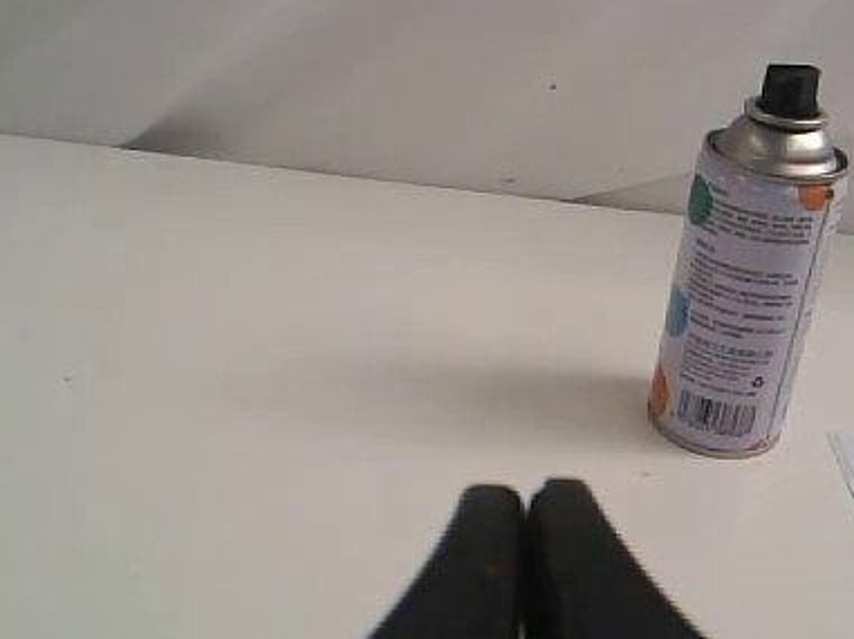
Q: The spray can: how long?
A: 16.8 centimeters
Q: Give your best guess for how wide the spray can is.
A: 5.7 centimeters
